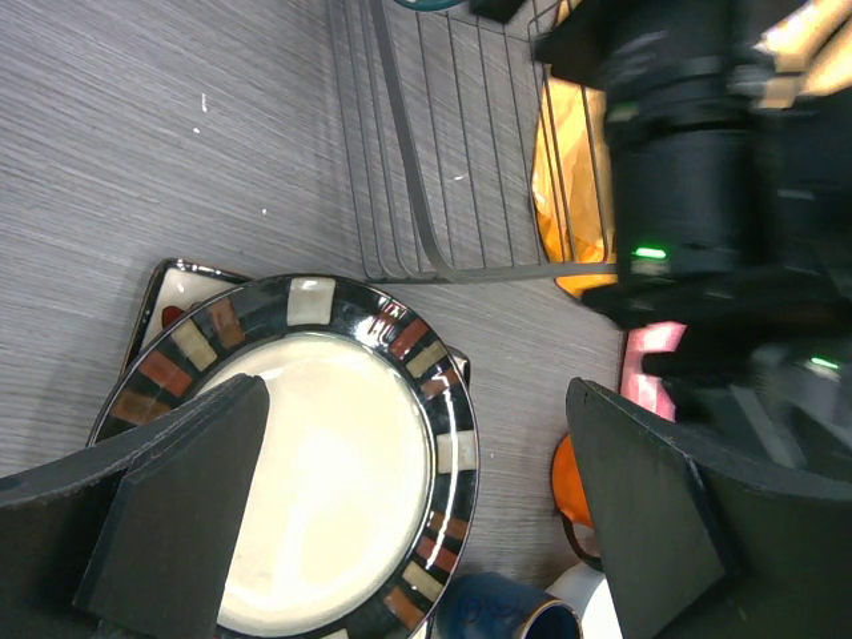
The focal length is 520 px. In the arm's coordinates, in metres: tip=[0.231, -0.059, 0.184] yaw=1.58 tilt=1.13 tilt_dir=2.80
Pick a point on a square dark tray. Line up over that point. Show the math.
Square dark tray: pixel (171, 286)
Going straight down, the gripper lands at: (230, 388)
Gap right in the image ≈ -0.037 m
Gap up in the image ≈ 0.049 m
Image right, in the arm's axes = (cos(yaw), sin(yaw)) = (cos(1.58), sin(1.58)) = (-0.009, 1.000)
Image up, in the arm's axes = (-sin(yaw), cos(yaw)) = (-1.000, -0.009)
Move = gap right × image right + gap up × image up = -0.037 × (-0.009, 1.000) + 0.049 × (-1.000, -0.009) = (-0.049, -0.037) m
New position = tip + move = (0.231, -0.059) + (-0.049, -0.037) = (0.182, -0.096) m
Length of the move = √((-0.049)² + (-0.037)²) = 0.061 m
Already lined up (within 0.02 m)? 0.061 ≥ 0.02, so no
